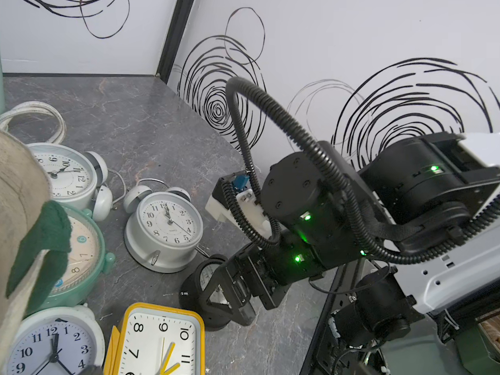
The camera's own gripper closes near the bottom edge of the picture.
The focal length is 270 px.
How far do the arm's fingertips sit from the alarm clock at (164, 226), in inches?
The gap is 12.6 inches.
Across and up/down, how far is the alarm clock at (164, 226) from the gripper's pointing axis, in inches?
Shift 3.8 inches to the left and 3.8 inches down.
